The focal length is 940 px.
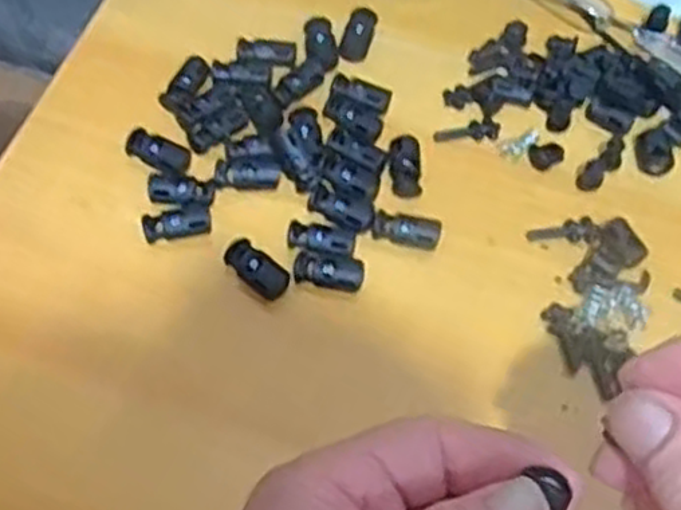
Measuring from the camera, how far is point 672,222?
396 mm

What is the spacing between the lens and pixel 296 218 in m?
0.379

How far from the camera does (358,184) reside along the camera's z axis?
389 mm

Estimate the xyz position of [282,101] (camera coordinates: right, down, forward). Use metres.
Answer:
(-0.026, -0.067, 0.411)

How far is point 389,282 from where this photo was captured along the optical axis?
370 mm

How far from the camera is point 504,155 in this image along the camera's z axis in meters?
0.409

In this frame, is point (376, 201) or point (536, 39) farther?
point (536, 39)

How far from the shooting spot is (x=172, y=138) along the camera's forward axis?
1.320 feet

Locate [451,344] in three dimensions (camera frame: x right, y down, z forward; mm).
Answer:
(42, 34, 359)

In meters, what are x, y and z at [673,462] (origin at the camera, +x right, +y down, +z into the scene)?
(0.076, 0.048, 0.215)

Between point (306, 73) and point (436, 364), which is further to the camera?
point (306, 73)

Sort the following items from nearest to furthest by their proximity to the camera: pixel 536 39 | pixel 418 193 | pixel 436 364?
pixel 436 364 < pixel 418 193 < pixel 536 39

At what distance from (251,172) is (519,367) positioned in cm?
13.5

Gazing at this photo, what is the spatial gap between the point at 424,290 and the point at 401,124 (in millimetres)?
83

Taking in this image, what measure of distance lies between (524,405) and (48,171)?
8.52 inches

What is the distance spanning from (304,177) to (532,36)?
13.7 cm

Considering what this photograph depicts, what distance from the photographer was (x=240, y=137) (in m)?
0.400

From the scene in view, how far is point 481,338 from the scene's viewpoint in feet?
1.183

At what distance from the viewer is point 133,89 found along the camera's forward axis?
412mm

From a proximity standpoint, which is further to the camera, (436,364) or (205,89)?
(205,89)

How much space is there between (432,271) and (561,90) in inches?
4.39

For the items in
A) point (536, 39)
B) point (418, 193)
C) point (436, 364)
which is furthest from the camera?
point (536, 39)

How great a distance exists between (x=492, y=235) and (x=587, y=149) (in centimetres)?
6.3
